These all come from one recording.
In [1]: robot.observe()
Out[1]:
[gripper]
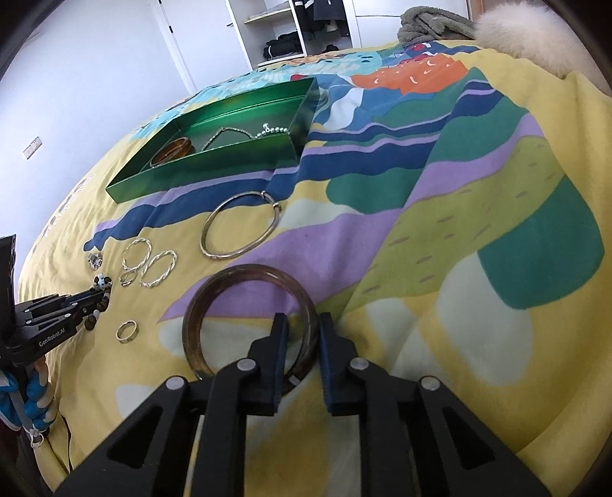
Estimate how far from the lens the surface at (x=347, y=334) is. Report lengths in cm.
9.5 centimetres
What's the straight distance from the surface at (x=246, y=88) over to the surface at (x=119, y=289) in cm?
53.3 centimetres
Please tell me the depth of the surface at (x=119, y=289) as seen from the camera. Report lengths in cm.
16.7 centimetres
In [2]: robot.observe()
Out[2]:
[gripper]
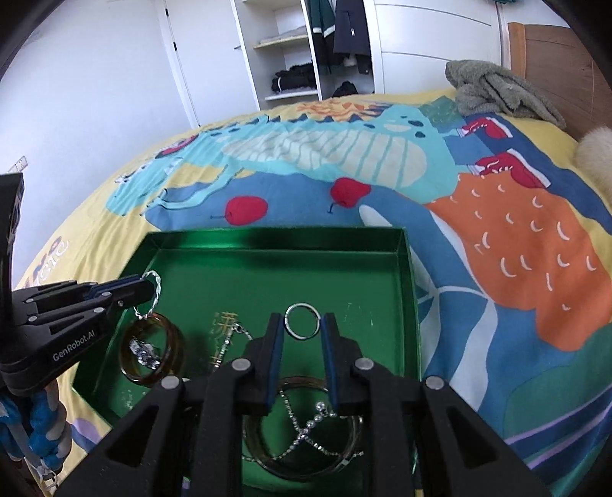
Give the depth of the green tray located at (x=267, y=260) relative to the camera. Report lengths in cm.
23.2 centimetres
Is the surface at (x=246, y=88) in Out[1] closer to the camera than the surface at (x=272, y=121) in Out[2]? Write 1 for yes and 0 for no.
1
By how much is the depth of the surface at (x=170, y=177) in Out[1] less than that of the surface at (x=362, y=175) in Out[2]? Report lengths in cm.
7.1 centimetres
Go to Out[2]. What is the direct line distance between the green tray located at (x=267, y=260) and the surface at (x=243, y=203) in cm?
11.2 centimetres
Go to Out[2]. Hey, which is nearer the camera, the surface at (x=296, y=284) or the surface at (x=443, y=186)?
the surface at (x=296, y=284)
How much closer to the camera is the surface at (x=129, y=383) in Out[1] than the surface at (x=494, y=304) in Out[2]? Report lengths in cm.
2.6 centimetres
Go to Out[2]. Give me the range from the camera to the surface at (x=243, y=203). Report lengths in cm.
30.2 centimetres
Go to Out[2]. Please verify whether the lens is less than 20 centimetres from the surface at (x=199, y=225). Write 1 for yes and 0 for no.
0
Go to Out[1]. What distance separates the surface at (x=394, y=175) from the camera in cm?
14.6 centimetres
